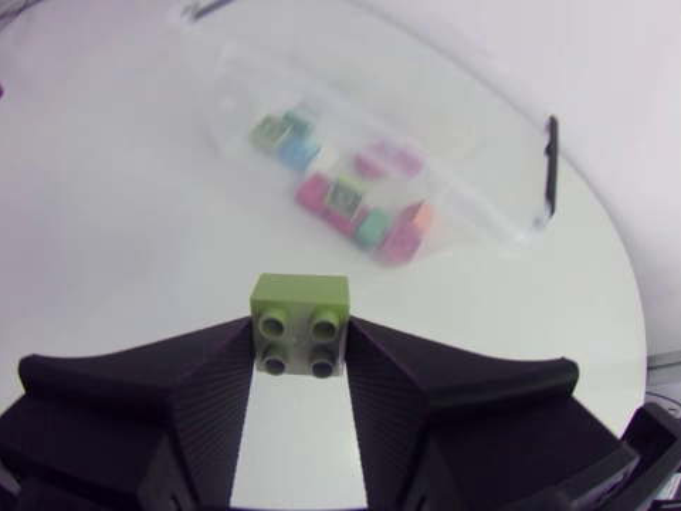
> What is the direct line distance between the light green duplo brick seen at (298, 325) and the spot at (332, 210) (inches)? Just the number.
8.0
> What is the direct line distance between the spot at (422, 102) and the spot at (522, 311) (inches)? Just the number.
12.5
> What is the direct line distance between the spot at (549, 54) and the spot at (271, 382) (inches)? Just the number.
24.3
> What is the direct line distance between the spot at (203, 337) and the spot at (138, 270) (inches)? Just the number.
9.5
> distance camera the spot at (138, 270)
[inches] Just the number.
10.2
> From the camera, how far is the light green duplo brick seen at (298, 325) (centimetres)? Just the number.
9.6
